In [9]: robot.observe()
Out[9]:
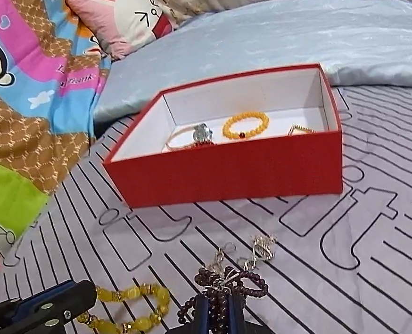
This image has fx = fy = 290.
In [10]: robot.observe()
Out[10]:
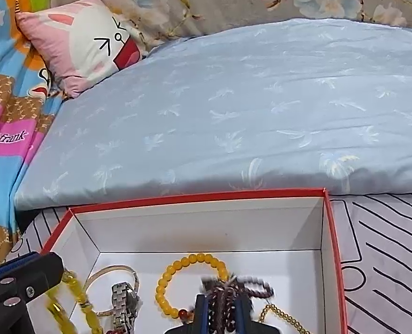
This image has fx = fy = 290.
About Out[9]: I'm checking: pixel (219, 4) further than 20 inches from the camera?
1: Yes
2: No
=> 1
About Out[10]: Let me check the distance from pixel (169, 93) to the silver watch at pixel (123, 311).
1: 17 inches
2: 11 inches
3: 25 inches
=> 1
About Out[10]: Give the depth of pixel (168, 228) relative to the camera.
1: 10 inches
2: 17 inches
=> 1
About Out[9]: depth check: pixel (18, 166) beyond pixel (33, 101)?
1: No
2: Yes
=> 1
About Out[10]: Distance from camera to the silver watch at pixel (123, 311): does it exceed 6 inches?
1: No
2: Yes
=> 2
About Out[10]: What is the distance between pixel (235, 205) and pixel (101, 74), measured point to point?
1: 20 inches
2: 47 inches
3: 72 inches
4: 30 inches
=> 4
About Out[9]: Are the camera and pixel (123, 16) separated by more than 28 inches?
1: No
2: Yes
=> 2
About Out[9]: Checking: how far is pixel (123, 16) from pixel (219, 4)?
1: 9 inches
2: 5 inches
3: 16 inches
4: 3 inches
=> 3
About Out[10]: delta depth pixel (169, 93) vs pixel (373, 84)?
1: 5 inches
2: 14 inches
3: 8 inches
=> 1
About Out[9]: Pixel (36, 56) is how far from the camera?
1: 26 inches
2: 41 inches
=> 1
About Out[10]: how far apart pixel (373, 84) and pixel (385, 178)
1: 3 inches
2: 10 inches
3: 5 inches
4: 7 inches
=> 2
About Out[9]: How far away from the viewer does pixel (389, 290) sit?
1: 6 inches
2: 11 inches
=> 1
